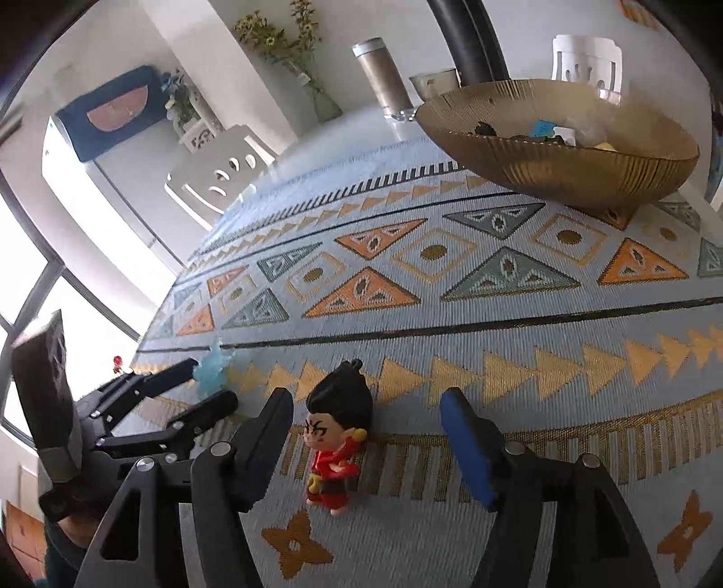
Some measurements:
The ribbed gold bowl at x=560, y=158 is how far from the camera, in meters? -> Roughly 0.097 m.
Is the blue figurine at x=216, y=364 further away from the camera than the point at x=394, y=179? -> No.
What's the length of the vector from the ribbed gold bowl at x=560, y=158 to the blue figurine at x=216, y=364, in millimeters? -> Roughly 257 mm.
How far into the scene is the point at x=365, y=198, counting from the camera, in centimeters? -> Roughly 27.2 cm.
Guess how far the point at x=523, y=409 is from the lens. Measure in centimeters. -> Roughly 10.5 cm.
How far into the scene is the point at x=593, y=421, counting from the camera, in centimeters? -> Roughly 8.5 cm.
